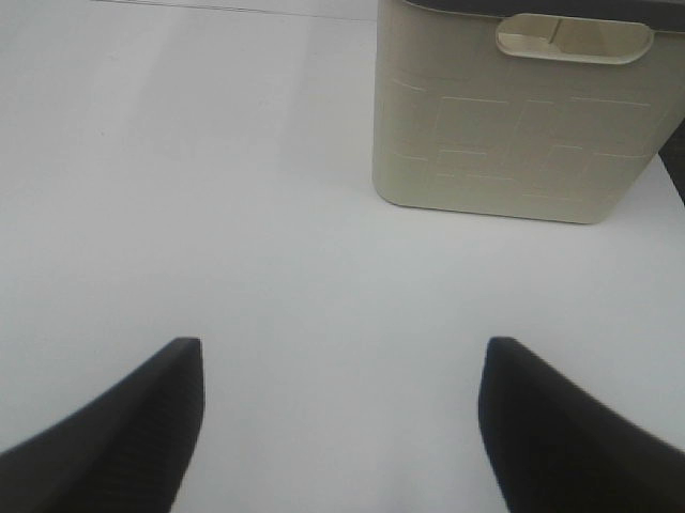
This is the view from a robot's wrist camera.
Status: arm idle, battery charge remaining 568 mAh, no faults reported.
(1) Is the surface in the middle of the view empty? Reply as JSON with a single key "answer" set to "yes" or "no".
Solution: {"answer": "yes"}
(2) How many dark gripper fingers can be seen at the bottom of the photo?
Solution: There are two dark gripper fingers.
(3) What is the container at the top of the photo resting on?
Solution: The container is resting on a plain white surface.
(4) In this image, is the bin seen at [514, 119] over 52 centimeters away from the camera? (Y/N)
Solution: N
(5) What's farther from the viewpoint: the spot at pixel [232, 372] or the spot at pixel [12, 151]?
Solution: the spot at pixel [12, 151]
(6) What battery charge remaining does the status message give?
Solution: 568 mAh
